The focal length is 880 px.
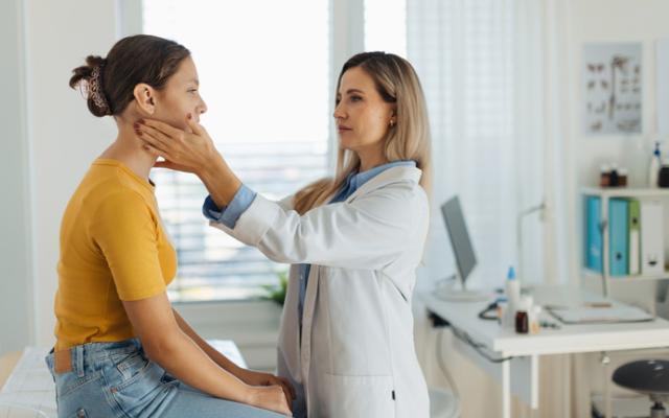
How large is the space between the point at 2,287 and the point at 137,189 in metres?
1.92

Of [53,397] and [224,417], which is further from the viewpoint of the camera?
[53,397]

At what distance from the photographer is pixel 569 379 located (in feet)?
12.6

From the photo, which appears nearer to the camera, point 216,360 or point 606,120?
point 216,360

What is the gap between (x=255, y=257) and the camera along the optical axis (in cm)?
378

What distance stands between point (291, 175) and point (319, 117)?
0.89ft

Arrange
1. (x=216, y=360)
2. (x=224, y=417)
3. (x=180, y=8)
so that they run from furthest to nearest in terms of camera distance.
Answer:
(x=180, y=8) → (x=216, y=360) → (x=224, y=417)

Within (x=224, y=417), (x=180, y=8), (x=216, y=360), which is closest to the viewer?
(x=224, y=417)

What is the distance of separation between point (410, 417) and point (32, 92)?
2.16 m

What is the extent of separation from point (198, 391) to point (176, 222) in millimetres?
2122

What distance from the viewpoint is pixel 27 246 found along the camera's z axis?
333cm

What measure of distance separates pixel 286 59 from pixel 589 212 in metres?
1.47

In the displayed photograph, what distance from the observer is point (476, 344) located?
3281mm

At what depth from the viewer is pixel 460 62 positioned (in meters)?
3.65

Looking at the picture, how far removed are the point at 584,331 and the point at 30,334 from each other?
204cm

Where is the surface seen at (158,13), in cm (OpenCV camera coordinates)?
(-72, -81, 363)

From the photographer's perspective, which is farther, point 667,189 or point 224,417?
point 667,189

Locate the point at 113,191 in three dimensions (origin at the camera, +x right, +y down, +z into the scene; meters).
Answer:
(-0.38, -0.03, 1.50)

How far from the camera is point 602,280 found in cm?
385

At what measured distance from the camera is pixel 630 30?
3.89 metres

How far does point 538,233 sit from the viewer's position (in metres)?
3.77

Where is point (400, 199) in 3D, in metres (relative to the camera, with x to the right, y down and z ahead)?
(0.14, -0.02, 1.90)

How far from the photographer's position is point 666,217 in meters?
3.98
